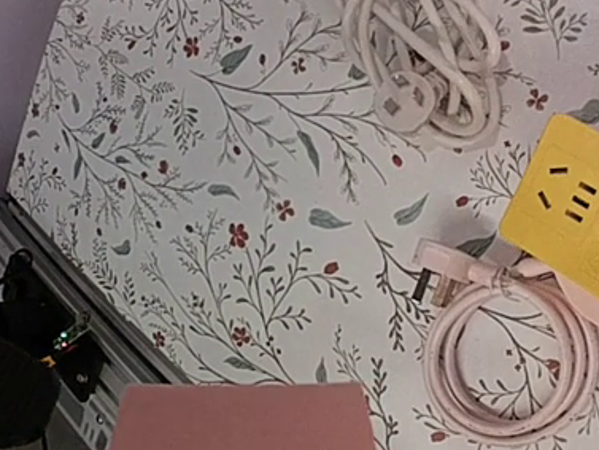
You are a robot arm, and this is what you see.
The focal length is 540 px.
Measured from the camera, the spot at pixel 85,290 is 51.6 centimetres away.
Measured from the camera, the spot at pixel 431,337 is 31.7 centimetres away.
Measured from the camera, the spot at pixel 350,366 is 35.9 centimetres away.
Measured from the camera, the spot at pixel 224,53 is 41.3 centimetres away.
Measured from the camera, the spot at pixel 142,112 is 46.3 centimetres away.
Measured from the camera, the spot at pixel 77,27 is 52.1 centimetres away.
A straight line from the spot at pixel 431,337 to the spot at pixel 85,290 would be 35.7 centimetres long.
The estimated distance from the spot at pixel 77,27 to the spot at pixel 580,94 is 48.5 centimetres.
